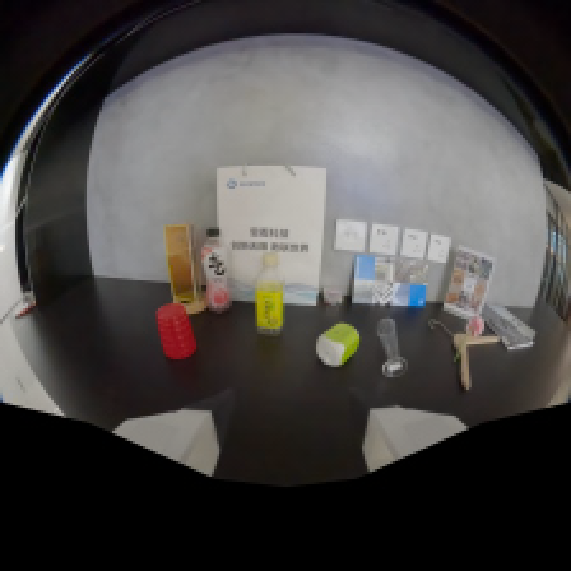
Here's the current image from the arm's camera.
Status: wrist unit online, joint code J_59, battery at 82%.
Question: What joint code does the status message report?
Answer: The joint code is J_59.

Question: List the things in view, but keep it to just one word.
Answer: Bottles

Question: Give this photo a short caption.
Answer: Assorted items on a dark table

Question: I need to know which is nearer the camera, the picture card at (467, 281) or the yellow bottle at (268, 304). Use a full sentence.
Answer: Weighing the picture card at (467, 281) against the yellow bottle at (268, 304) for camera distance, the nearer is the yellow bottle.

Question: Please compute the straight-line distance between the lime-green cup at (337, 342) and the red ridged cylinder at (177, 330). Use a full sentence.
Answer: The direct distance between the lime-green cup at (337, 342) and the red ridged cylinder at (177, 330) works out to 11.0 inches.

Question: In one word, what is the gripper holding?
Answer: Nothing

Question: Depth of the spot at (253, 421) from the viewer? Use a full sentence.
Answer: From the lens, the spot at (253, 421) is about 10.5 inches away.

